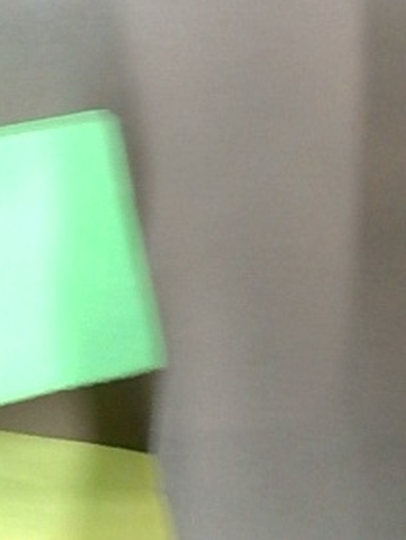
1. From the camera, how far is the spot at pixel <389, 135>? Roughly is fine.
239 millimetres.
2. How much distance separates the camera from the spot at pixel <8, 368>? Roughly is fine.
173 millimetres.
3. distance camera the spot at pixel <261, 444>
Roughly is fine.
256 millimetres.
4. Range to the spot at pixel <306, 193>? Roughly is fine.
239 millimetres.
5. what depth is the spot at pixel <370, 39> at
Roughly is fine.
230 millimetres.
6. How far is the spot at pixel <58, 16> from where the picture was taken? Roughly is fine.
213 millimetres.
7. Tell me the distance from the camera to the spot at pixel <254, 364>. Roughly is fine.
249 millimetres.
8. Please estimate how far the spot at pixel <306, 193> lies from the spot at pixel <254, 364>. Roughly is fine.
59 millimetres.
